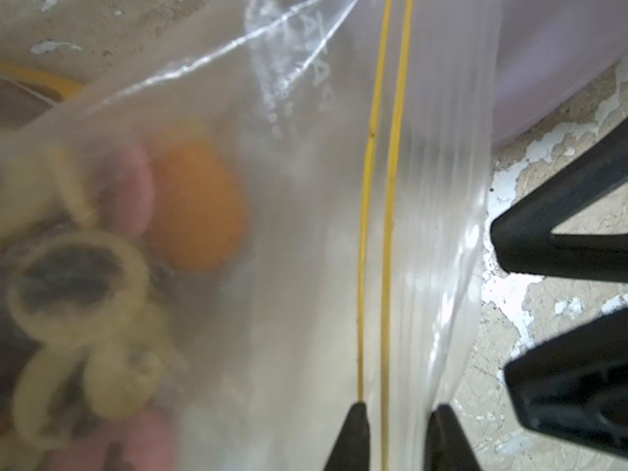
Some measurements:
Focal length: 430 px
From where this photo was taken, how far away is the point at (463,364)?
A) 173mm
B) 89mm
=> A)
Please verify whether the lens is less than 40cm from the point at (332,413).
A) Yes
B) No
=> A)
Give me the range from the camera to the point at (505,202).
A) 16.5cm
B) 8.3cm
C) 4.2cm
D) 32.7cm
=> A)
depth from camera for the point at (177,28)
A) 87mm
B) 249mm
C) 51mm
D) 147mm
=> D)
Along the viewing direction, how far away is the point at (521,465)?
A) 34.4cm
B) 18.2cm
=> B)
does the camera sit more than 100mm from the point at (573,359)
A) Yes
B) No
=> B)
